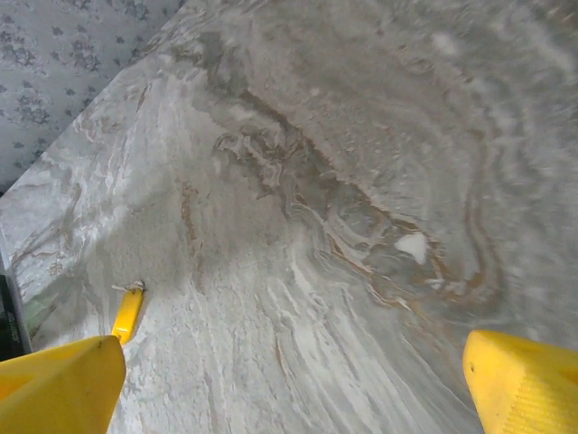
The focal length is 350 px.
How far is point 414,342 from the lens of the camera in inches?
7.88

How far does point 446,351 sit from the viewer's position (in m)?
0.191

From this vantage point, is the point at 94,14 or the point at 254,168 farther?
the point at 94,14

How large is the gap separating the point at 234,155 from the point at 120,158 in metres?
0.176

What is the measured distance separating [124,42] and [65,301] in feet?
1.427

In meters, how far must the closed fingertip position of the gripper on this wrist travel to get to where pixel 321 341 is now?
0.138

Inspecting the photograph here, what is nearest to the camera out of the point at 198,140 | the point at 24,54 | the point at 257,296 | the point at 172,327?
the point at 257,296

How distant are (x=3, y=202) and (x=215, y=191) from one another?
397 millimetres

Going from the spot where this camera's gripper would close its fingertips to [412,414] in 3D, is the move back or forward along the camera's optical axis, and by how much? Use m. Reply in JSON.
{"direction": "forward", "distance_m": 0.092}

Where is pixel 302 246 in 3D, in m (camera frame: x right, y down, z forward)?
(0.009, 0.021, 0.260)

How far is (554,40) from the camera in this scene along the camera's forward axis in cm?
24.6

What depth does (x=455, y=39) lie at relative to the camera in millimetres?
285

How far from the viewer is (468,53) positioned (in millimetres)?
273

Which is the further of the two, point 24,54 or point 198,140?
point 24,54

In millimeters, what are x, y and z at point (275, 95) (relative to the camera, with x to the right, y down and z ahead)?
(-15, -122, 351)

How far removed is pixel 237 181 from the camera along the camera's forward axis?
1.048ft

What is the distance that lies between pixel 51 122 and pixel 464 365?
2.172 ft

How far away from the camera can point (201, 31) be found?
48.3 centimetres

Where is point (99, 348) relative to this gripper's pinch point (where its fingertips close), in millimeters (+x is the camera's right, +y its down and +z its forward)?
(-47, -4, -9)

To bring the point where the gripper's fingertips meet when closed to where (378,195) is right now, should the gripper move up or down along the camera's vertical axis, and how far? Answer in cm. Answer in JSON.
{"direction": "up", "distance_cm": 5.1}

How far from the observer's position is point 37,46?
506mm

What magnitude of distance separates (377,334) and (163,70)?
1.450 ft

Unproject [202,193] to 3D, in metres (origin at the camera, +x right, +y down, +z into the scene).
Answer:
(-0.083, -0.023, 0.333)

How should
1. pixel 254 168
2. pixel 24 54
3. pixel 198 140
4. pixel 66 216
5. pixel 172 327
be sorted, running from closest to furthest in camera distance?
pixel 172 327 → pixel 254 168 → pixel 198 140 → pixel 66 216 → pixel 24 54

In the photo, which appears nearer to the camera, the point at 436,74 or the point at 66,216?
the point at 436,74

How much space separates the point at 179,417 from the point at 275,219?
157mm

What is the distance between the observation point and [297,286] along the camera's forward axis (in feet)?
0.812
